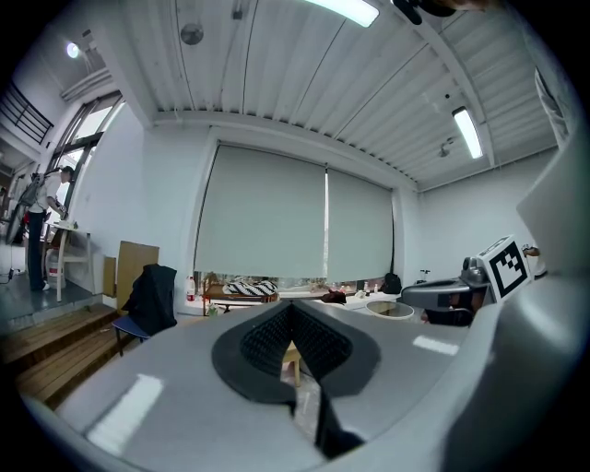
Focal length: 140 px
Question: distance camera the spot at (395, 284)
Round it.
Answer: 7 ft

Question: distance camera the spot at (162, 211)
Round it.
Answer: 4 ft

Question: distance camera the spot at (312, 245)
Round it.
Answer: 6 ft

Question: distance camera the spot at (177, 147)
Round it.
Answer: 4 ft

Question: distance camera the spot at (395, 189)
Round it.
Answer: 8 ft

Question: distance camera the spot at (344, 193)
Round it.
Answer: 7 ft

